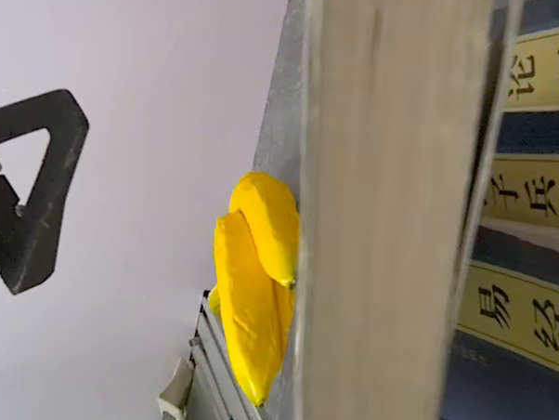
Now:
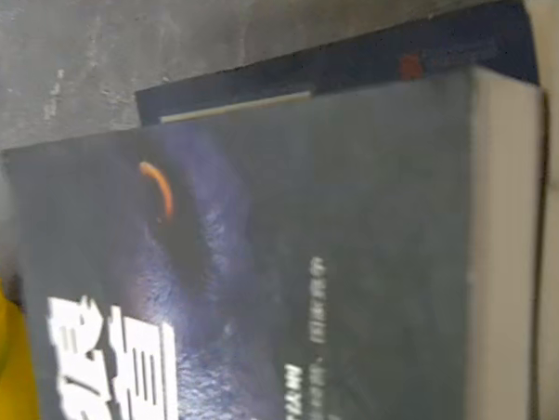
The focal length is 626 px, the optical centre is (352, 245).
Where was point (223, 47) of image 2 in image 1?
out of view
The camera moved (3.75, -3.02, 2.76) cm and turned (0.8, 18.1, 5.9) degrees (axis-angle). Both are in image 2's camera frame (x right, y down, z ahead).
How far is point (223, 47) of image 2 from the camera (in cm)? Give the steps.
Same point in image 1: out of view, so can't triangulate
Depth by eye: about 27.0 cm
